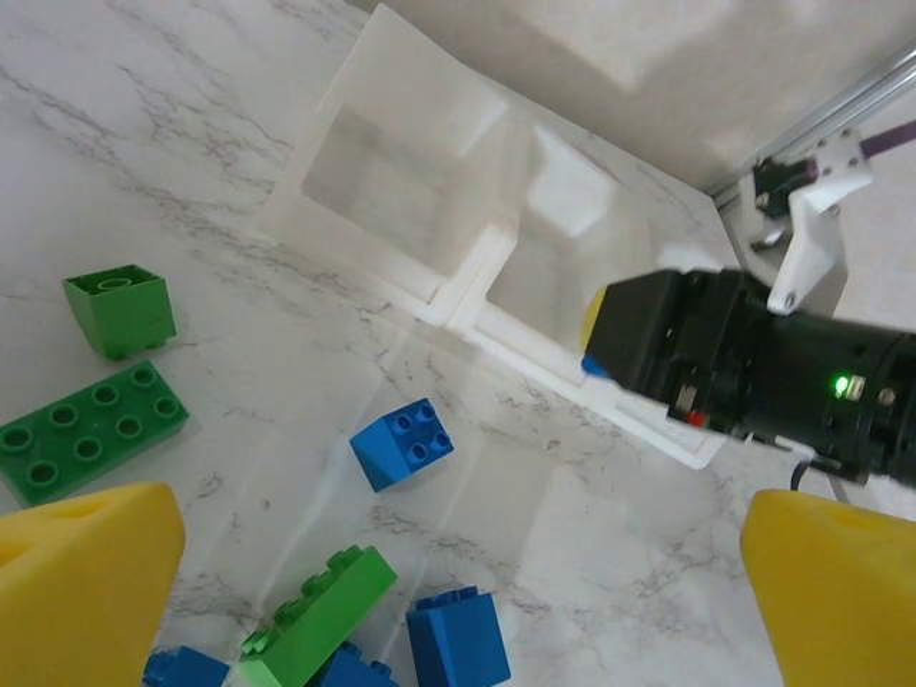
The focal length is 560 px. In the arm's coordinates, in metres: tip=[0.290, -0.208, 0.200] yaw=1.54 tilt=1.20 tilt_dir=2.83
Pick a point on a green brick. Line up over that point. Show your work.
Green brick: pixel (65, 444)
Where the gripper would land: (191, 623)
Gap right in the picture ≈ -0.066 m
Gap up in the picture ≈ 0.054 m
Picture right, in the arm's axes = (cos(yaw), sin(yaw)) = (cos(1.54), sin(1.54)) = (0.031, 1.000)
Picture up, in the arm's axes = (-sin(yaw), cos(yaw)) = (-1.000, 0.031)
Move = gap right × picture right + gap up × picture up = -0.066 × (0.031, 1.000) + 0.054 × (-1.000, 0.031) = (-0.056, -0.064) m
Target = tip + move = (0.290, -0.208) + (-0.056, -0.064) = (0.234, -0.272) m
Length of the move = √((-0.056)² + (-0.064)²) = 0.085 m
Already lined up (within 0.02 m)? 0.085 ≥ 0.02, so no
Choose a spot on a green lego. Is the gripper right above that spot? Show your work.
Green lego: pixel (122, 308)
Where the gripper would land: (191, 623)
Gap right in the picture ≈ -0.066 m
Gap up in the picture ≈ 0.114 m
Picture right, in the arm's axes = (cos(yaw), sin(yaw)) = (cos(1.54), sin(1.54)) = (0.031, 1.000)
Picture up, in the arm's axes = (-sin(yaw), cos(yaw)) = (-1.000, 0.031)
Move = gap right × picture right + gap up × picture up = -0.066 × (0.031, 1.000) + 0.114 × (-1.000, 0.031) = (-0.116, -0.062) m
Target = tip + move = (0.290, -0.208) + (-0.116, -0.062) = (0.174, -0.270) m
Length of the move = √((-0.116)² + (-0.062)²) = 0.132 m
Lined up (within 0.02 m)? 0.132 ≥ 0.02, so no
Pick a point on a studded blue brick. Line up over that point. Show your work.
Studded blue brick: pixel (405, 440)
Where the gripper would land: (191, 623)
Gap right in the picture ≈ 0.069 m
Gap up in the picture ≈ 0.085 m
Picture right, in the arm's axes = (cos(yaw), sin(yaw)) = (cos(1.54), sin(1.54)) = (0.031, 1.000)
Picture up, in the arm's axes = (-sin(yaw), cos(yaw)) = (-1.000, 0.031)
Move = gap right × picture right + gap up × picture up = 0.069 × (0.031, 1.000) + 0.085 × (-1.000, 0.031) = (-0.083, 0.072) m
Target = tip + move = (0.290, -0.208) + (-0.083, 0.072) = (0.207, -0.136) m
Length of the move = √((-0.083)² + 0.072²) = 0.110 m
Already lined up (within 0.02 m)? 0.110 ≥ 0.02, so no
